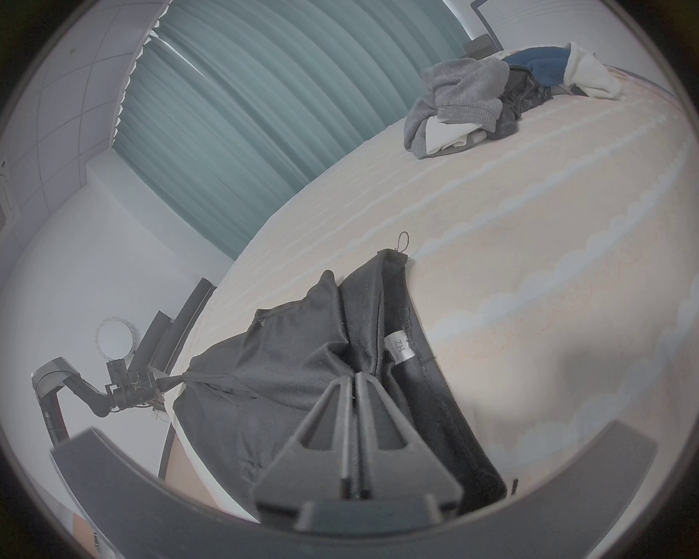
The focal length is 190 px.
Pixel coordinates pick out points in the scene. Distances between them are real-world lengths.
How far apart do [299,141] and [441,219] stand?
1571 mm

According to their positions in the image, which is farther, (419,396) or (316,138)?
(316,138)

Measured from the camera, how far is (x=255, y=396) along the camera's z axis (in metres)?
0.162

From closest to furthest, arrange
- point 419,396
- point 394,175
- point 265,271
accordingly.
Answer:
point 419,396 < point 394,175 < point 265,271

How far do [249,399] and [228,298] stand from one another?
52.0 centimetres

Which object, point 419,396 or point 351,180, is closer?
point 419,396

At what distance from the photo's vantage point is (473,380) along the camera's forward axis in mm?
81

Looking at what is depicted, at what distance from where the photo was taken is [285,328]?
0.193 metres

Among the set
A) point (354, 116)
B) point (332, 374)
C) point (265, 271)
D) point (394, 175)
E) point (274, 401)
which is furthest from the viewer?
point (354, 116)

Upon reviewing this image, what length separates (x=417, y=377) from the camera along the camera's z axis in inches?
3.85

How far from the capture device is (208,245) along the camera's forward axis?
2.122 metres

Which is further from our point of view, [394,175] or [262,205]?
[262,205]

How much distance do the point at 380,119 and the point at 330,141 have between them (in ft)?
1.329

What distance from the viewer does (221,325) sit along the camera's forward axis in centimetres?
44.8

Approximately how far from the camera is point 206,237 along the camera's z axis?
210.6cm

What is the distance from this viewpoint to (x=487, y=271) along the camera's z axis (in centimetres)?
11.1

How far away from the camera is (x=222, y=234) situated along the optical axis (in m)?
2.060

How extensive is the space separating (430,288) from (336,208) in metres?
0.326

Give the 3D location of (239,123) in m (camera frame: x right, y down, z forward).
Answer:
(-0.888, -1.260, 1.124)

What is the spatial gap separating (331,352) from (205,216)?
2534 millimetres

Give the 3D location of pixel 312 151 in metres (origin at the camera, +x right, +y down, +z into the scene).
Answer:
(-0.289, -1.017, 1.319)

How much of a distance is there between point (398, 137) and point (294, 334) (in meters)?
0.655

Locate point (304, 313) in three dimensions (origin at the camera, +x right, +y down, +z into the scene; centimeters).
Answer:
(-4.4, 3.5, 18.6)
